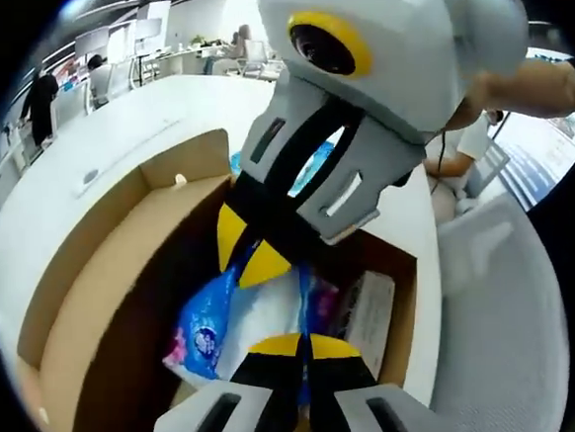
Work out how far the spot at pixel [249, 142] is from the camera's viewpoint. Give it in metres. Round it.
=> Approximately 0.11 metres.
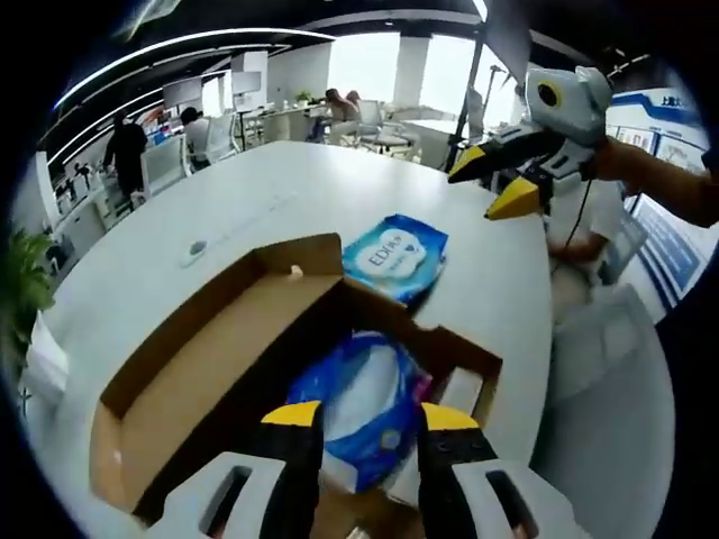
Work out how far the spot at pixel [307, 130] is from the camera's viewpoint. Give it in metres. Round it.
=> Approximately 2.88 metres.
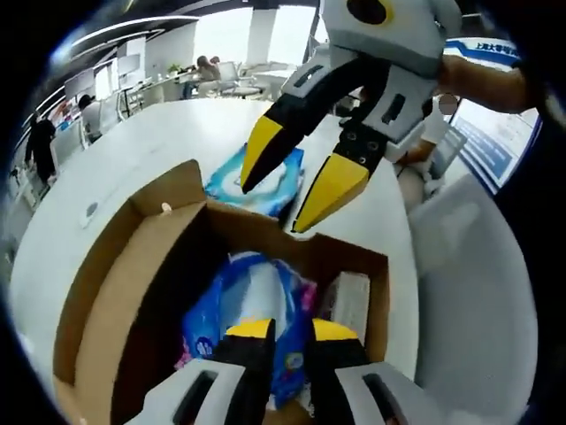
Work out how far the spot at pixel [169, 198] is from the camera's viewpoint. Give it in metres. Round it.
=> Approximately 0.16 metres.
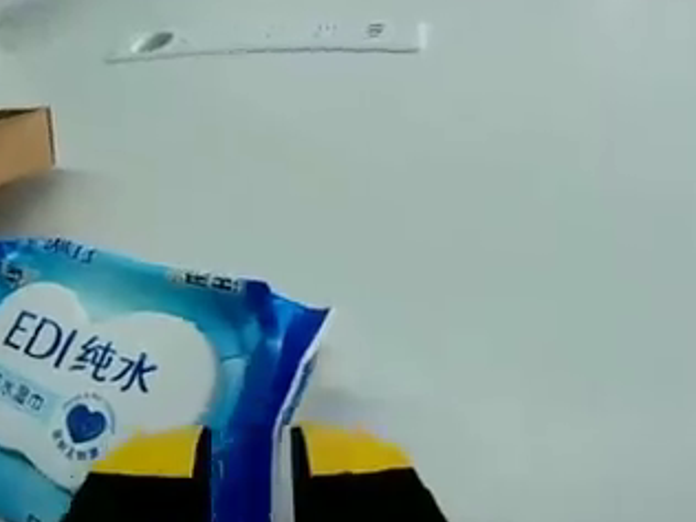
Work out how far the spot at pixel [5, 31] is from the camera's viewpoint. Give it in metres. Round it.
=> Approximately 0.53 metres.
